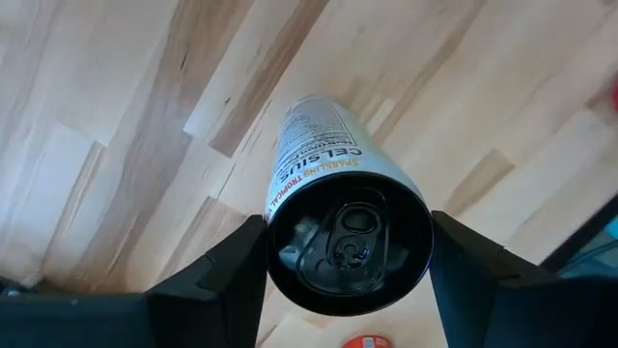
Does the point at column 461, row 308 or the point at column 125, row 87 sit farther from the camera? The point at column 125, row 87.
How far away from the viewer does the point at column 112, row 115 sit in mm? 246mm.
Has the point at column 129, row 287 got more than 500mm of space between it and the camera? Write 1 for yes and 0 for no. 0
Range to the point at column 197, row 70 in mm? 237mm.
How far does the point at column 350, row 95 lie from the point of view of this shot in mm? 249mm.
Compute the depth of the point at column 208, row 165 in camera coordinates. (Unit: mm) 265mm.
